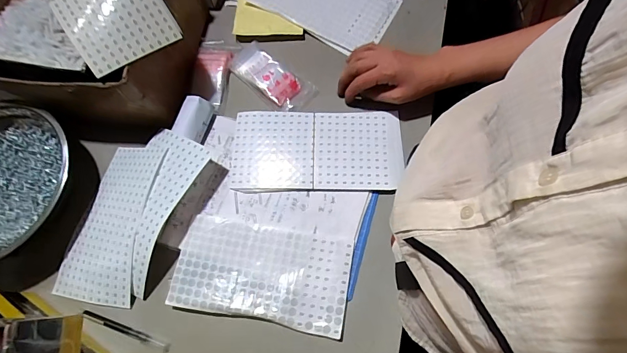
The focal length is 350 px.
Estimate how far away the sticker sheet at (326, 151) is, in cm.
53.5
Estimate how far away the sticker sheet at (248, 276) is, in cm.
47.9
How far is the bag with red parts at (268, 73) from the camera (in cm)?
59.1
